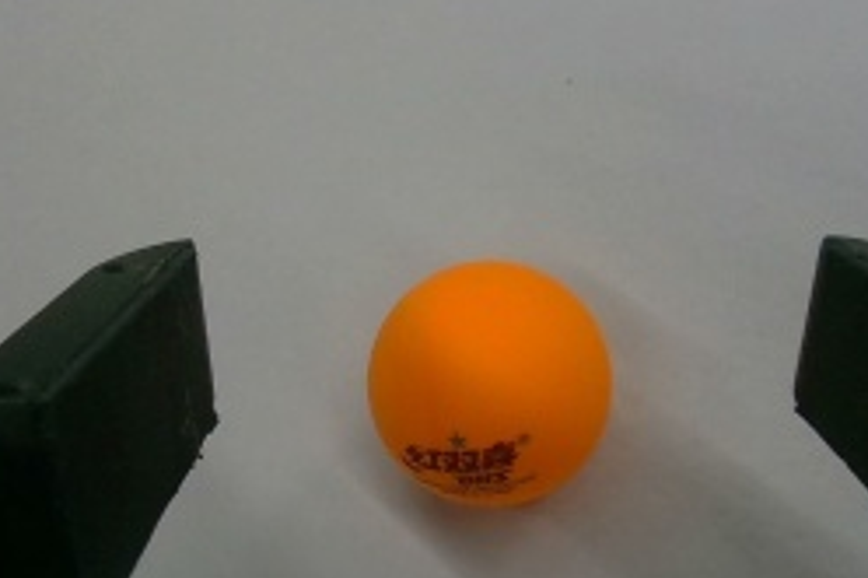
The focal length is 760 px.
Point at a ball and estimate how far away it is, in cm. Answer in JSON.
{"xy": [491, 362], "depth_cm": 11.1}
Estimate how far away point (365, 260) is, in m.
0.166
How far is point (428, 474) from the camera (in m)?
0.114
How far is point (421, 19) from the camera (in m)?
0.202
